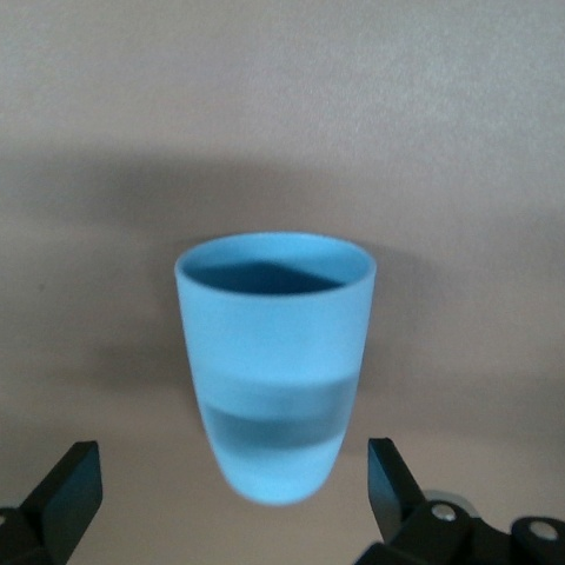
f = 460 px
From the wrist cam's point of view, where is the cup at (277, 363) relative to the gripper's aim, horizontally and vertically? Roughly is fine. Say it as you would aloud. Answer: Two centimetres to the right, three centimetres up.
Estimate depth: the cup at (277, 363). Roughly is fine. Say it as you would aloud. Answer: Seventeen centimetres.
